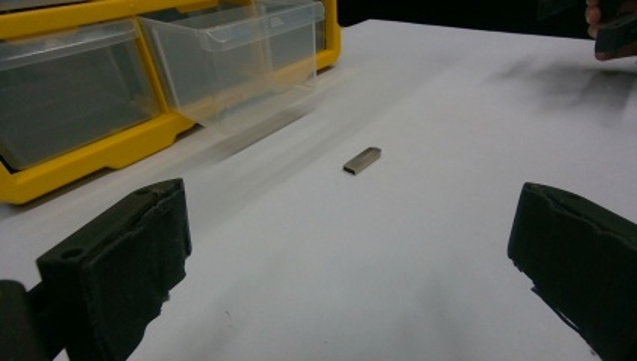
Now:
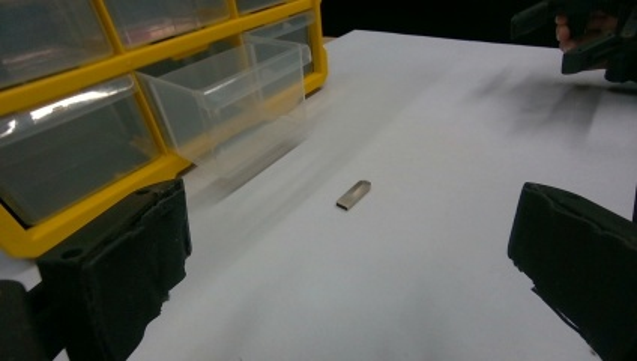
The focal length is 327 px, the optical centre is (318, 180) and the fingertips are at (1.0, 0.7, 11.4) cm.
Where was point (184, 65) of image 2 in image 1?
[189, 16]
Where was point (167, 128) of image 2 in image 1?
[169, 83]
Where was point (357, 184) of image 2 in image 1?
[366, 150]
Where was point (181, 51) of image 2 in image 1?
[187, 4]
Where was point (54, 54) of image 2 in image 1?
out of view
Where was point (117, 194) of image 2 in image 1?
[112, 149]
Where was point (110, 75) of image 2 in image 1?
[111, 17]
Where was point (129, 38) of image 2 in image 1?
out of view
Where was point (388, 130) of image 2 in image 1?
[401, 104]
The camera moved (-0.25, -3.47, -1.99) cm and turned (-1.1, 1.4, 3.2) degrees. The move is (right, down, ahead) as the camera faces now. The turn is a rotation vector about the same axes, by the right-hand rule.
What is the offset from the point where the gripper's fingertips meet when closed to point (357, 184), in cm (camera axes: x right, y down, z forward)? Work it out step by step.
Match in image 1: (366, 150)
Lens distortion: small
Corrected for the turn = (366, 150) rotated by (1.1, -1.4, -3.2) degrees = (356, 141)
Parallax in y = 141 − 184 = -43 px
Pixels from centre = 141 − 180 = -39 px
Depth = (focal length × move down − pixels from centre × move ahead) ÷ parallax = (327 × (-3.47) − (-39) × (-1.99)) ÷ (-43) = (-1134.69 − 77.61) ÷ (-43) = -1212.3 ÷ (-43) = 28.2 cm
Right of the camera = (x − centre x) × depth ÷ focal length = (357 − 318) × 28.2 ÷ 327 = 3.4 cm
Down from the camera = (y − centre y) × depth ÷ focal length = (184 − 180) × 28.2 ÷ 327 = 0.3 cm
From the fingertips = (right, down, depth) − fingertips = (3.4, 0.3, 28.2) − (1.0, 0.7, 11.4) = (2.4, -0.4, 16.8) cm
If I closed now, would that point be between the fingertips? no
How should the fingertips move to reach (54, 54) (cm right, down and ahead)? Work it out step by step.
Match in image 1: out of view, so can't triangulate
Depth by eye ≈ 22.9 cm
Right of the camera ≈ -18.7 cm
Down from the camera ≈ -8.9 cm
From the fingertips = (right, down, depth) − fingertips = (-18.7, -8.9, 22.9) − (1.0, 0.7, 11.4) = (-19.7, -9.6, 11.5) cm
If I closed now, would that point be between the fingertips? no
